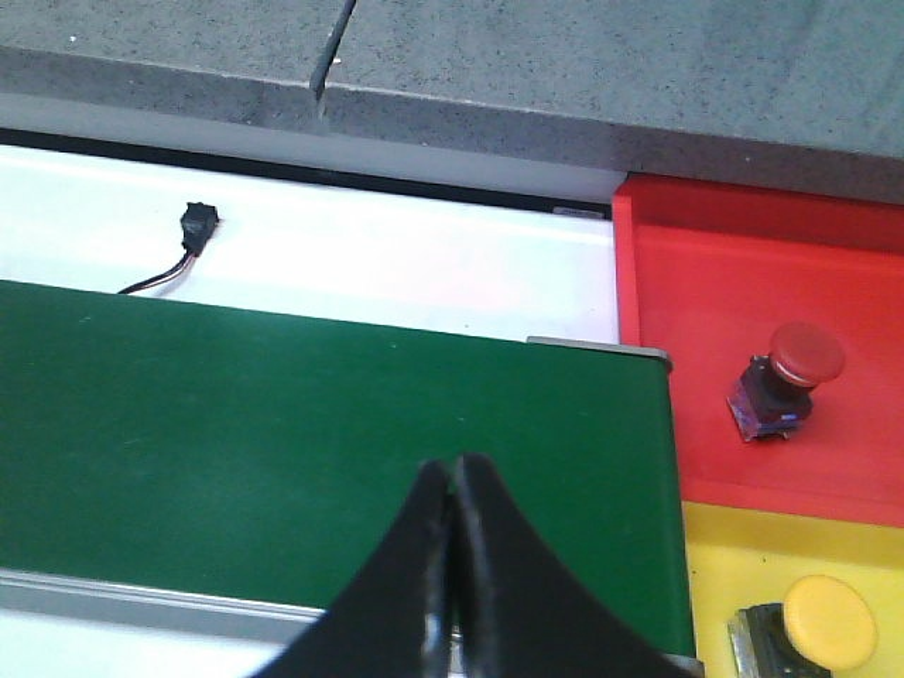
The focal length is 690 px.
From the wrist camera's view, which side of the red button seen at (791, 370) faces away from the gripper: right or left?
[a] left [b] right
b
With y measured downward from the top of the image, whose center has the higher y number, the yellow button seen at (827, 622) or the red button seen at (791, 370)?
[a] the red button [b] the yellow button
b
